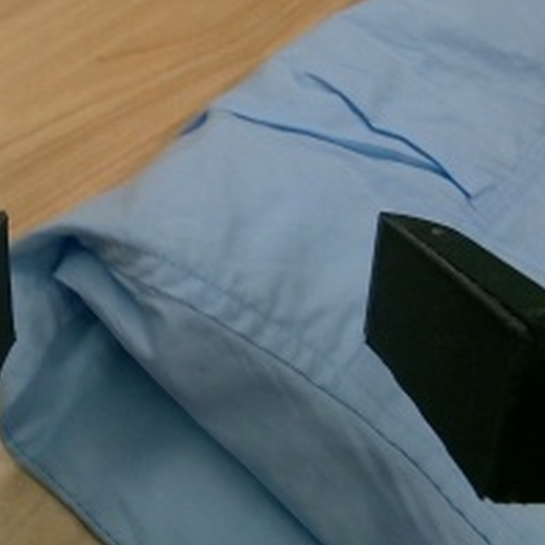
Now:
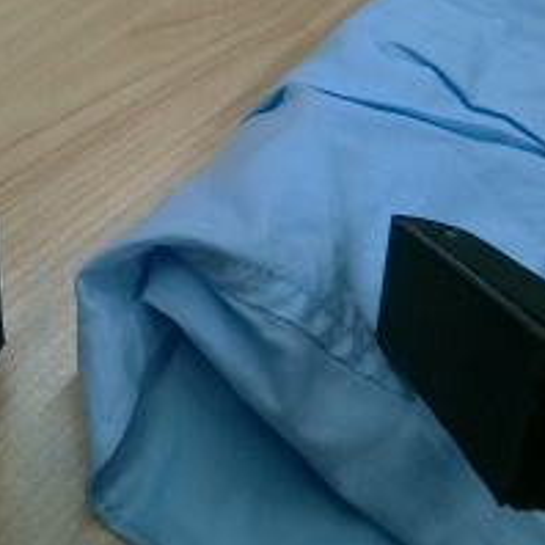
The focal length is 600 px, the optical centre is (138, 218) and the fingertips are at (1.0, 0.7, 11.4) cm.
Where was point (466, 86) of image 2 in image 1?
[370, 111]
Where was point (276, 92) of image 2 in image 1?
[200, 116]
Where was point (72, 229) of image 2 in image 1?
[21, 228]
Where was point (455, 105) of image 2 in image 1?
[358, 128]
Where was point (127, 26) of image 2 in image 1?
[96, 53]
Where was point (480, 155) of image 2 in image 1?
[370, 169]
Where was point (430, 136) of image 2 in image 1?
[326, 153]
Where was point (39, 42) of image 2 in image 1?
[18, 68]
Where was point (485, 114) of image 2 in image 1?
[383, 135]
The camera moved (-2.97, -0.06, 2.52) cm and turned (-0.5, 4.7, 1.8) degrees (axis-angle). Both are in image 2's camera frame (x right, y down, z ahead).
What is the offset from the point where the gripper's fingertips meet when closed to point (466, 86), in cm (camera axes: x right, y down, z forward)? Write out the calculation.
Same point in image 1: (370, 111)
Lens distortion: small
With the camera's turn undone = (370, 111) rotated by (0.5, -4.7, -1.8) degrees = (312, 102)
Shift in x = 312 − 466 = -154 px
Pixels from centre = 312 − 138 = 174 px
Depth = (focal length × move right − pixels from centre × move ahead) ÷ shift = (600 × (-2.97) − 174 × 2.52) ÷ (-154) = (-1782 − 438.48) ÷ (-154) = -2220.48 ÷ (-154) = 14.4 cm
Right of the camera = (x − centre x) × depth ÷ focal length = (466 − 138) × 14.4 ÷ 600 = 7.9 cm
Down from the camera = (y − centre y) × depth ÷ focal length = (86 − 218) × 14.4 ÷ 600 = -3.2 cm
Offset = (right, down, depth) − fingertips = (7.9, -3.2, 14.4) − (1.0, 0.7, 11.4) = (6.9, -3.9, 3.0) cm
Between the fingers? no
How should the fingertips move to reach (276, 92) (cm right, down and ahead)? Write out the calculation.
Same point in image 1: (200, 116)
Lens distortion: small
With the camera's turn undone = (200, 116) rotated by (0.5, -4.7, -1.8) degrees = (147, 110)
Shift in x = 147 − 276 = -129 px
Pixels from centre = 147 − 138 = 9 px
Depth = (focal length × move right − pixels from centre × move ahead) ÷ shift = (600 × (-2.97) − 9 × 2.52) ÷ (-129) = (-1782 − 22.68) ÷ (-129) = -1804.68 ÷ (-129) = 14.0 cm
Right of the camera = (x − centre x) × depth ÷ focal length = (276 − 138) × 14.0 ÷ 600 = 3.2 cm
Down from the camera = (y − centre y) × depth ÷ focal length = (92 − 218) × 14.0 ÷ 600 = -2.9 cm
Offset = (right, down, depth) − fingertips = (3.2, -2.9, 14.0) − (1.0, 0.7, 11.4) = (2.2, -3.6, 2.6) cm
Between the fingers? no
